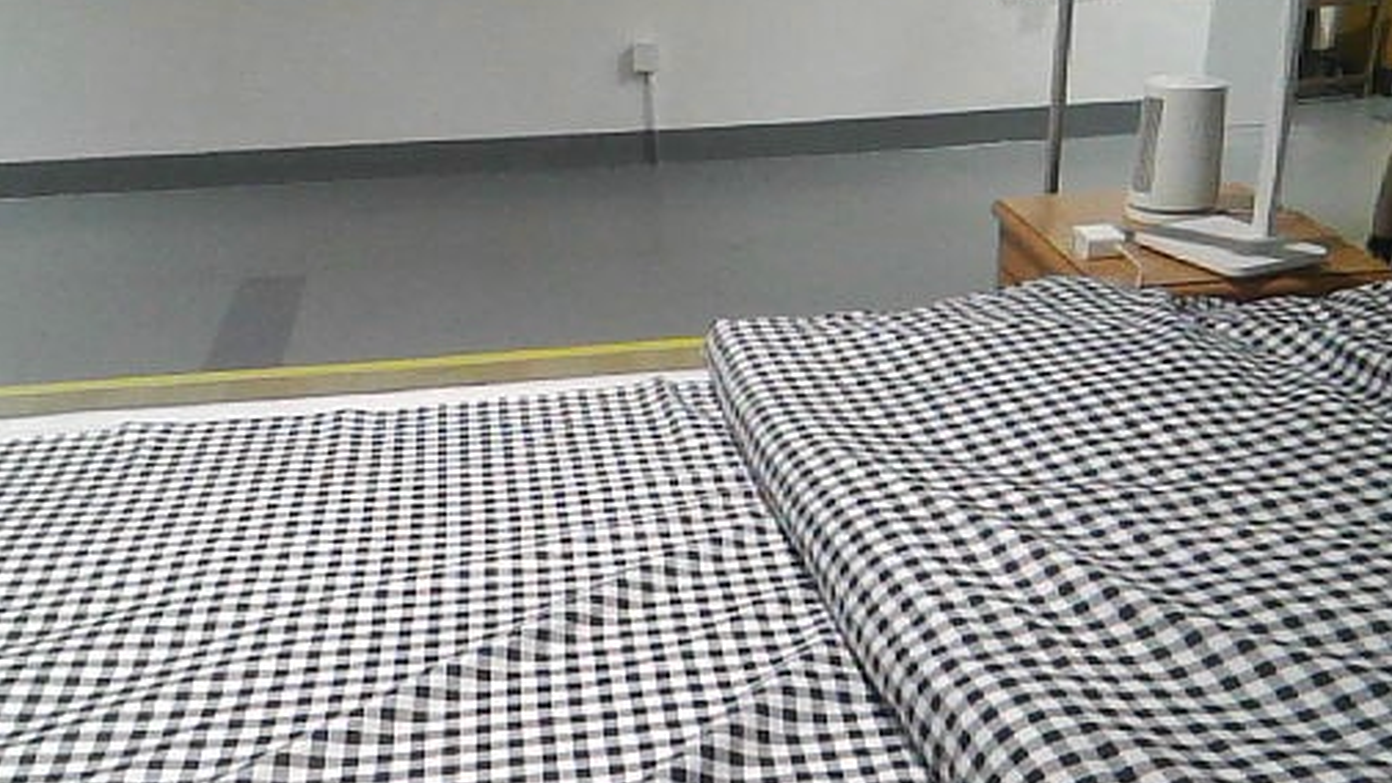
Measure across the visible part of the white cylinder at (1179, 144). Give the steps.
Physical span ≈ 11.4 cm
Edge pixels: (1140, 140), (1222, 150)
Span in the image = √((1222 - 1140)² + (150 - 140)²) = 83 px
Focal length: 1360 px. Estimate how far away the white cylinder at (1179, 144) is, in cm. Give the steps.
Distance from the camera = focal length × physical span / span in the image = 1360 × 11.4 / 83 = 186.8 cm
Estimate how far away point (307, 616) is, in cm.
104.3
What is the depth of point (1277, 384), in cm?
117.1
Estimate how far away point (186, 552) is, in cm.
114.1
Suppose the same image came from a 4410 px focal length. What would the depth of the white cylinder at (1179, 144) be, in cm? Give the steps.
Distance from the camera = focal length × physical span / span in the image = 4410 × 11.4 / 83 = 605.7 cm
